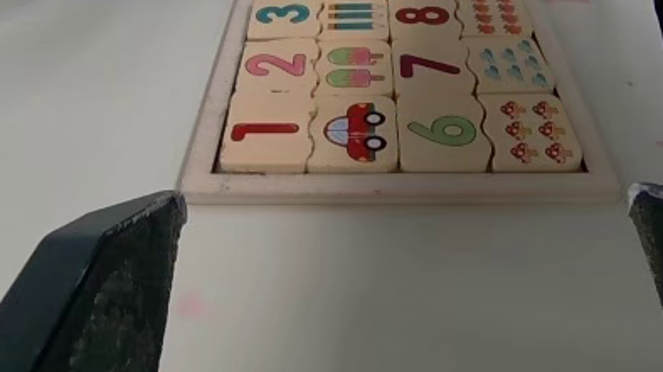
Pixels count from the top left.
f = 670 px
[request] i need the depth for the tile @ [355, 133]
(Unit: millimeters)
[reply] 213 mm.
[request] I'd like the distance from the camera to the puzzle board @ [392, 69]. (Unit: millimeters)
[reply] 241 mm.
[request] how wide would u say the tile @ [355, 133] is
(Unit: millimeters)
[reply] 27 mm.
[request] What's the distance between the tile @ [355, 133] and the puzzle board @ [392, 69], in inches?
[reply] 1.5 in.
